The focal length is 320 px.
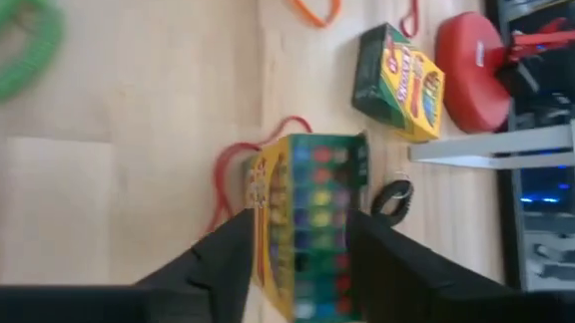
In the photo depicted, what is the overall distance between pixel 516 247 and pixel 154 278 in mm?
505

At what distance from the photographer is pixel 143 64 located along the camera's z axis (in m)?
0.18

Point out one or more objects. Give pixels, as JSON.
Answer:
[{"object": "yellow-and-green crayon box", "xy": [309, 224]}]

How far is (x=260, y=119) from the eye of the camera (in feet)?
0.73

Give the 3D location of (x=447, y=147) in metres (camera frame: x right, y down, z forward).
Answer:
(0.143, -0.013, 0.294)

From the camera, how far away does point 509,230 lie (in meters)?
0.44

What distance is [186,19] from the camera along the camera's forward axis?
0.644 ft

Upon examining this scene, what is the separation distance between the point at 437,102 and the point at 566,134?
0.11 m

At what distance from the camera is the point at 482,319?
48 millimetres

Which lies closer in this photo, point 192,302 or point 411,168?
point 192,302

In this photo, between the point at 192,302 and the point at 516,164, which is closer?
the point at 192,302

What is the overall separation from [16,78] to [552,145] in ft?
1.06

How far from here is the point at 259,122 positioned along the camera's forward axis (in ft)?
0.73

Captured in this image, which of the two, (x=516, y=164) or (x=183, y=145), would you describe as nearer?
(x=183, y=145)

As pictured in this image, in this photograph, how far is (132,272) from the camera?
16.5 cm

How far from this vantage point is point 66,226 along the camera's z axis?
149 millimetres

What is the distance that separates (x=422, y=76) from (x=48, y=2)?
28.5 cm

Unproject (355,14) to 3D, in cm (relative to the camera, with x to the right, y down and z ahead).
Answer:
(6.2, -13.3, 29.7)
